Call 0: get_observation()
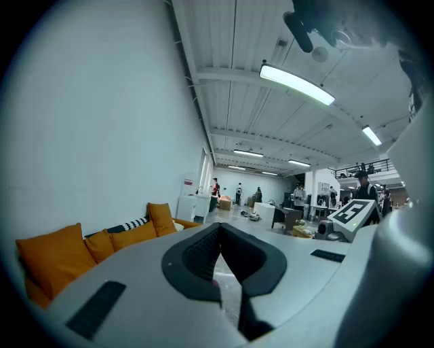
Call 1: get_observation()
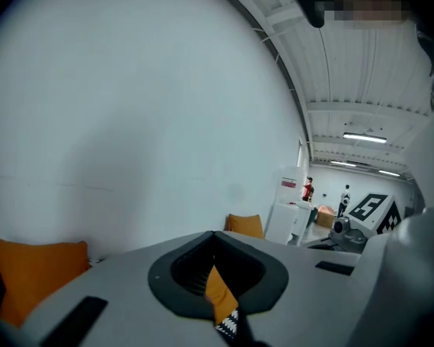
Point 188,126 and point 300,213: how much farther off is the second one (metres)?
1.41
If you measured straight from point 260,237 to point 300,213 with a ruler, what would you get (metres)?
1.67
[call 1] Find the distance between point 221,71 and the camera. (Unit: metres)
0.52
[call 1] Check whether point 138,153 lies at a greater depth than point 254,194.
No
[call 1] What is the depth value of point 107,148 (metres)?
0.27
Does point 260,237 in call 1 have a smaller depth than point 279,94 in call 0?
Yes
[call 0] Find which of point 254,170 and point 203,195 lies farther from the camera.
point 254,170
